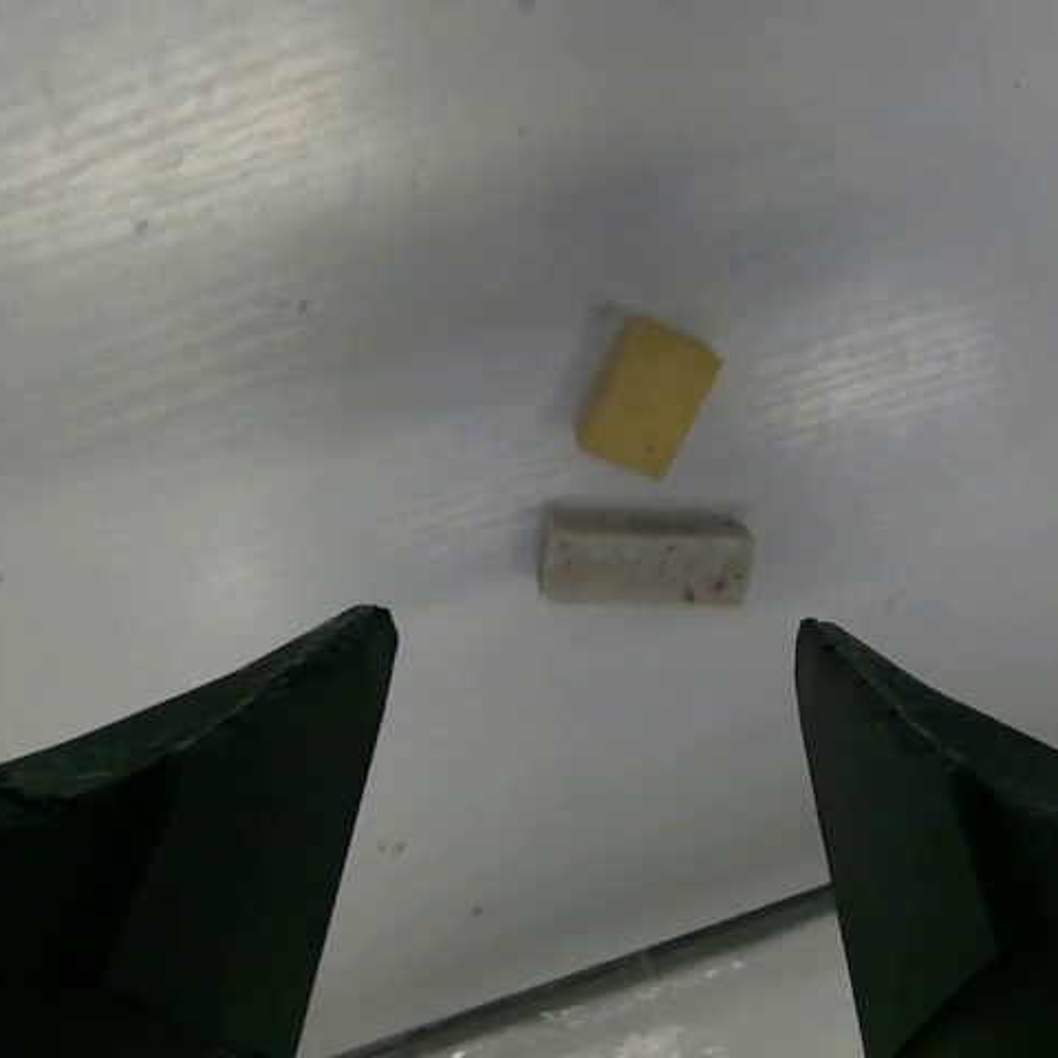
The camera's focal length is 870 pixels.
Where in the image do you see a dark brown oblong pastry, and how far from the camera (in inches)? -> dark brown oblong pastry not visible
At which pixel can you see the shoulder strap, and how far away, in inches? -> not in view
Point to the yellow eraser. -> (649, 395)
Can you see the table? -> yes
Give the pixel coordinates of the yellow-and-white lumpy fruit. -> not found
